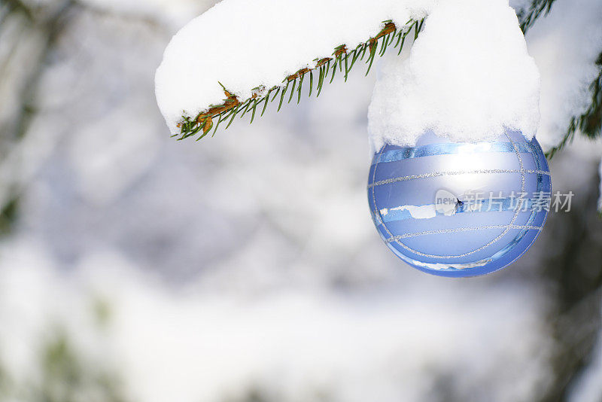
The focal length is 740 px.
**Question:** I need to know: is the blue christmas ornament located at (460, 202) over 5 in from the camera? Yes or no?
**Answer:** Yes

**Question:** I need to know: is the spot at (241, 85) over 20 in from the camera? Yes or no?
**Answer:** No

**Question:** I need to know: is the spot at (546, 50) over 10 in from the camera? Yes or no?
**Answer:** Yes

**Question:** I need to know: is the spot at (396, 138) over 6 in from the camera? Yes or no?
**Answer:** Yes

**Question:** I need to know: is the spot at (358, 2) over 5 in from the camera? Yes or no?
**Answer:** Yes

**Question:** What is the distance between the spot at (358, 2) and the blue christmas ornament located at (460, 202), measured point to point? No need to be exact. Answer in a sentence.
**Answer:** The blue christmas ornament located at (460, 202) lies at a distance from the spot at (358, 2) of about 0.09 m.

